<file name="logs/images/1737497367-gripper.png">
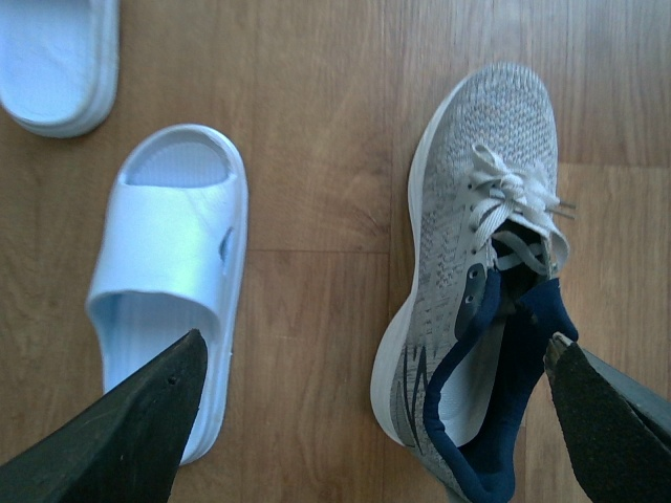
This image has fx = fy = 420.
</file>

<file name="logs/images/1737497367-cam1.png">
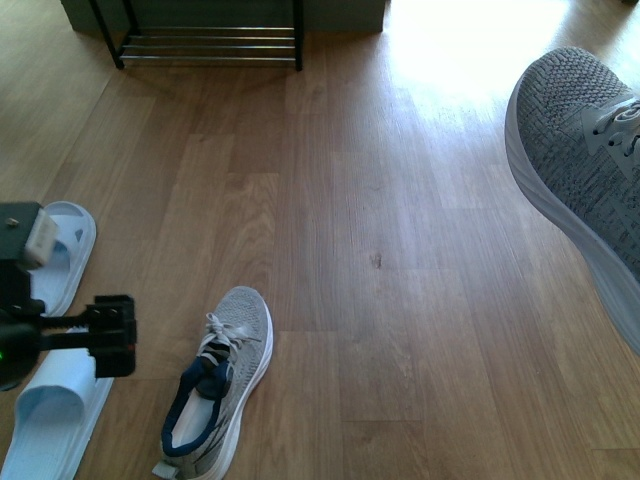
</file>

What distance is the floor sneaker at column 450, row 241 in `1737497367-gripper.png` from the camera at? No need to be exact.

241 millimetres

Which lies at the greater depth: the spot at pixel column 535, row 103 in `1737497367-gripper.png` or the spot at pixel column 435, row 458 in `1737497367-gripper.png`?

the spot at pixel column 535, row 103 in `1737497367-gripper.png`

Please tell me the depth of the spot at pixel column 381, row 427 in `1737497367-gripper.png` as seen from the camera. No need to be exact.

317 millimetres

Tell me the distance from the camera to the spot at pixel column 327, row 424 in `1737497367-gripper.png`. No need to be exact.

317 millimetres

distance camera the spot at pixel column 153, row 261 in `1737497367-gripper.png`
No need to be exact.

261 millimetres

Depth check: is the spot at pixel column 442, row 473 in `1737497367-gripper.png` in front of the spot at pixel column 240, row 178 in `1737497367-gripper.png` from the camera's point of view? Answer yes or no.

yes

